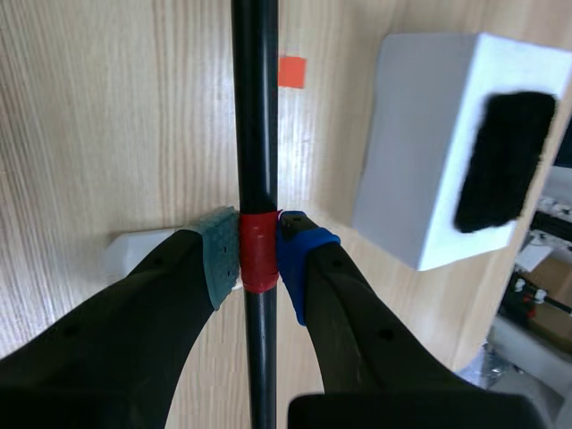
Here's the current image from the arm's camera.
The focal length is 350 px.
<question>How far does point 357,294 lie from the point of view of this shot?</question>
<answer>Approximately 0.074 m.</answer>
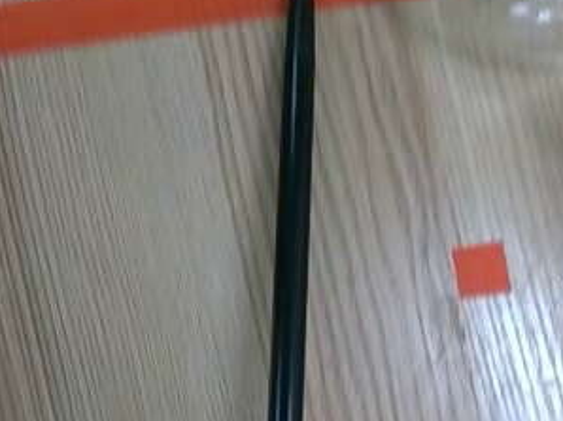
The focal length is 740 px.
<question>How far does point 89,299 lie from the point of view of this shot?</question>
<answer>Approximately 0.254 m.</answer>
